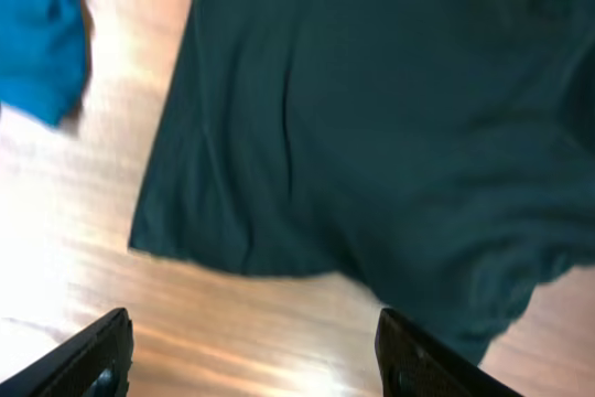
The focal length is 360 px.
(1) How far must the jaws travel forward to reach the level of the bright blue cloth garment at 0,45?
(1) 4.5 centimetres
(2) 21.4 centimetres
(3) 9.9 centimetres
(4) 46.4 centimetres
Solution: 2
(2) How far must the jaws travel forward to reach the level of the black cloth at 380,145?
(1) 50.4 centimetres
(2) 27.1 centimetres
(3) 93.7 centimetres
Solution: 2
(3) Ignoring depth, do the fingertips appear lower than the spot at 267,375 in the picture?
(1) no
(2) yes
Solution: 1
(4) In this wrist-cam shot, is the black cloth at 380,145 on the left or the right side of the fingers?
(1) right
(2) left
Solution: 1
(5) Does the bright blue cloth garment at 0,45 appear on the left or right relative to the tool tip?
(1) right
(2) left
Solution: 2
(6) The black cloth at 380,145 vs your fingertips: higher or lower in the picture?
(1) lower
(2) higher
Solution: 2
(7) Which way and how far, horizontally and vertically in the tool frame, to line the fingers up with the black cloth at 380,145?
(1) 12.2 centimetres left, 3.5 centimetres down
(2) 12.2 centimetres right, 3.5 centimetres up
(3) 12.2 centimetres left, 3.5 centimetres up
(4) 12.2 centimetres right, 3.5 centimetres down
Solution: 4
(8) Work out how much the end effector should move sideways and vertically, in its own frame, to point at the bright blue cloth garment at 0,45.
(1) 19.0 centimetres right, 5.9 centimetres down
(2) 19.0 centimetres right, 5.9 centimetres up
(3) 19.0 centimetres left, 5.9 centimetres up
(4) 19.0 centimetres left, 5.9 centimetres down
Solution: 3
